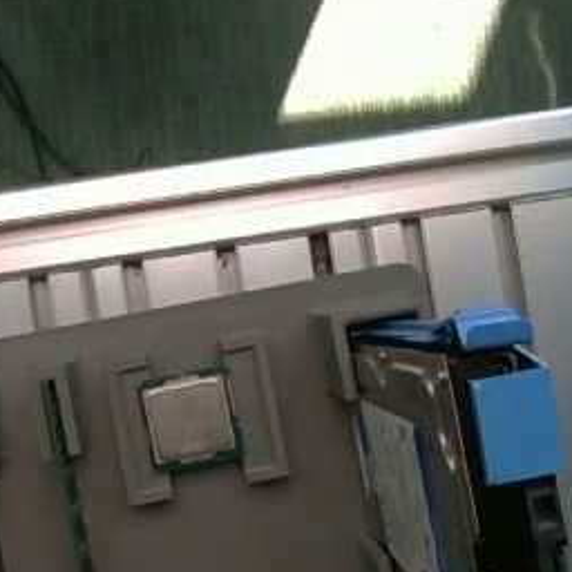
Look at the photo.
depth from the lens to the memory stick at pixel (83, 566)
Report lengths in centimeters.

About 34.9 centimeters

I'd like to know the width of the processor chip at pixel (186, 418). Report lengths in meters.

About 0.035 meters

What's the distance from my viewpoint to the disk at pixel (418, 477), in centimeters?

About 26.5 centimeters

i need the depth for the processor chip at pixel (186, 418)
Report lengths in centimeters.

About 35.3 centimeters

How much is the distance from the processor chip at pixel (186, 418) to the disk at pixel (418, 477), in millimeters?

About 115 millimeters

